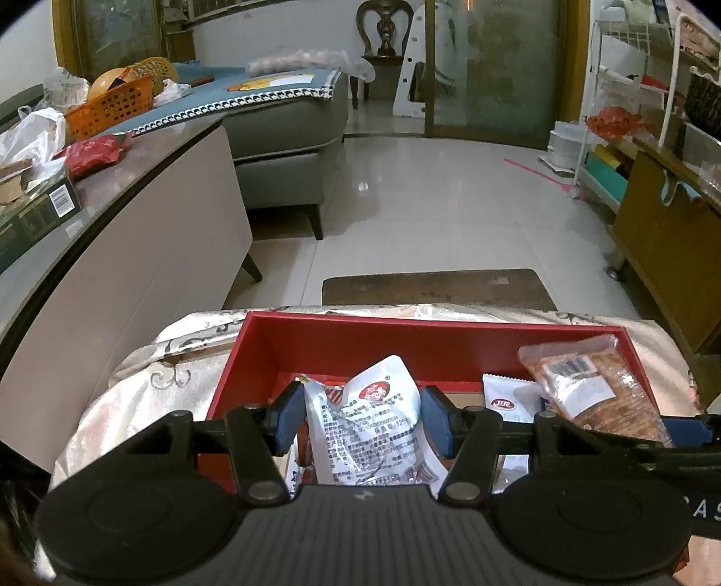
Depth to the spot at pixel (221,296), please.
55.6 cm.
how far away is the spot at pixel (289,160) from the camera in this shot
66.2 cm.
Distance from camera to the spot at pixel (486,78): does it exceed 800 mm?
Yes.
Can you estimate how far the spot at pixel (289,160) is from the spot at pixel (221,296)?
33.2 cm.
